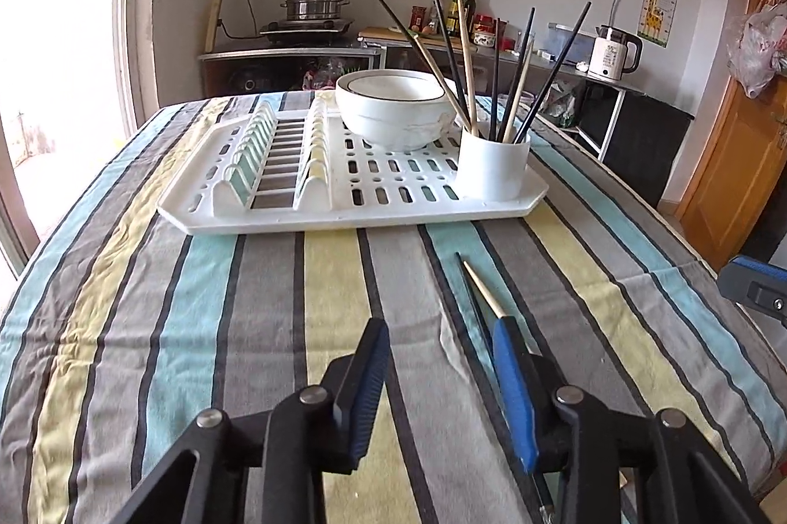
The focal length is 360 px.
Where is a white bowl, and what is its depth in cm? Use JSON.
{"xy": [401, 110], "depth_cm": 34.8}
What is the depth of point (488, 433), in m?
0.170
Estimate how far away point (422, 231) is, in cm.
30.3
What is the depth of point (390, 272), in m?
0.260
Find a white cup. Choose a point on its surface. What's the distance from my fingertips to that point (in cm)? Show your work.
Where the fingertips would meet: at (438, 328), depth ≈ 13.1 cm
White cup: at (491, 170), depth ≈ 32.2 cm
Ahead = object depth - fingertip depth = 32.2 - 13.1 = 19.1 cm
Right of the fingertips ≈ 4.8 cm
Down from the fingertips ≈ -9.5 cm
Straight-line distance = √(ahead² + right² + down²) = √(19.1² + 4.8² + (-9.5)²) = 21.9 cm
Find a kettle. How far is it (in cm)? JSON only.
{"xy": [610, 52], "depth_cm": 118.3}
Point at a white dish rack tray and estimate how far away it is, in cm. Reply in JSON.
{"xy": [265, 170], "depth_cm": 34.6}
